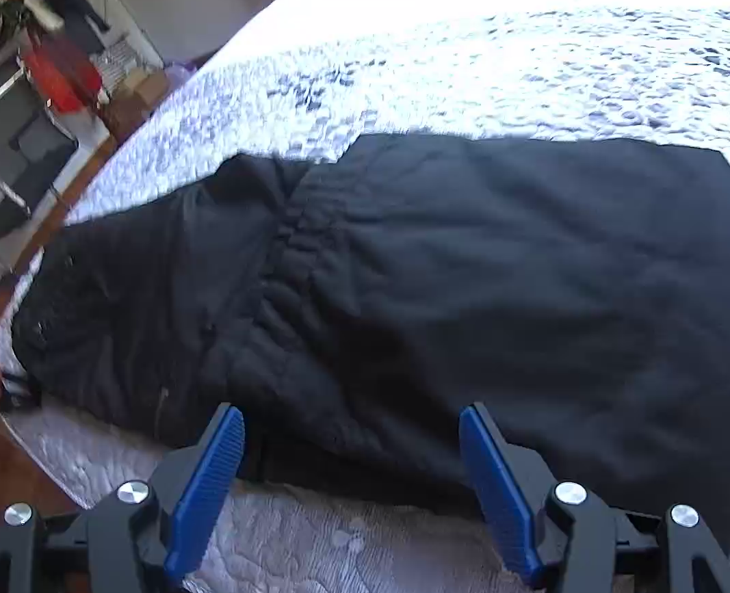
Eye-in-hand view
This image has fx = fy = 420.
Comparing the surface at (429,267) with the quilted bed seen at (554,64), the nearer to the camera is the surface at (429,267).
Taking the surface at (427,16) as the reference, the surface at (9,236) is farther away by 86.0 cm.
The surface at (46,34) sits 130.2 cm from the camera.
